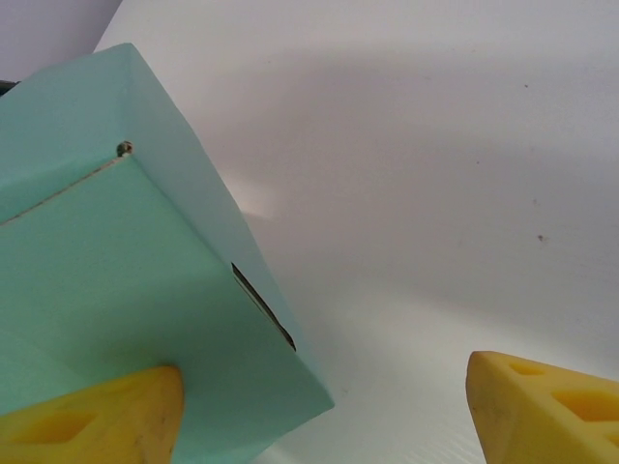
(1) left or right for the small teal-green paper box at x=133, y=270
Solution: left
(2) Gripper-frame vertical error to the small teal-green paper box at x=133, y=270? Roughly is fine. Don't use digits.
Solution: up: three centimetres
